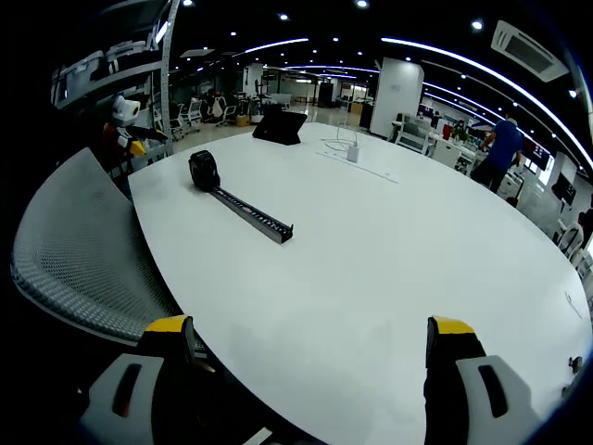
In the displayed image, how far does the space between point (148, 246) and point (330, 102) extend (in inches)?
246.70

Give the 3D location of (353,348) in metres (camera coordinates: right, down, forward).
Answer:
(0.054, 0.134, 0.184)

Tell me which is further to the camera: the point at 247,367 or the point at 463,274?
the point at 463,274

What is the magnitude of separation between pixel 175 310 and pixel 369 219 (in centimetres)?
36.5

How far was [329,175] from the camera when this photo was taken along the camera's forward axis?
514 mm

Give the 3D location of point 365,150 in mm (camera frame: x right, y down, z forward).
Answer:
(260, -328, 765)

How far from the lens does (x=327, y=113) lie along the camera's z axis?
502.8 centimetres

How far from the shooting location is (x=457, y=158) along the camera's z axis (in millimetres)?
2307

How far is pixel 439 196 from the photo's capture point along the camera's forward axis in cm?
51.7

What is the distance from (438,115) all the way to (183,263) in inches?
271.92

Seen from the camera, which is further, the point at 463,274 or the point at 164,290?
the point at 463,274

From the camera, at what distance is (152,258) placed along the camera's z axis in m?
0.252

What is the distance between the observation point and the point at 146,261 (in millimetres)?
253

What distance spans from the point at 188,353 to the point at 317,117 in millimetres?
5533

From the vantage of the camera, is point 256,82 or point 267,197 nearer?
point 267,197

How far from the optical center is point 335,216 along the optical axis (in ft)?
1.218

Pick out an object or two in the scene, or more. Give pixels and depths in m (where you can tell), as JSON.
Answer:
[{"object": "mesh chair", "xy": [84, 251]}, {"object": "blade", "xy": [248, 213], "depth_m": 0.340}, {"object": "case", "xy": [205, 169], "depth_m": 0.379}]

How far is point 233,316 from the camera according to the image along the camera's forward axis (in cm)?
20.3
